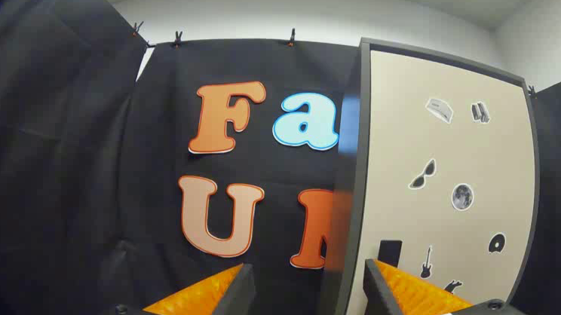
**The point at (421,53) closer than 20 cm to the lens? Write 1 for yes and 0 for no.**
0

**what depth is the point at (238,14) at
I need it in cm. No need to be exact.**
about 157 cm

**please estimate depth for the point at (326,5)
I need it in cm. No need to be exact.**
about 153 cm

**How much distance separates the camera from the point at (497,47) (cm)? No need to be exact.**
about 134 cm

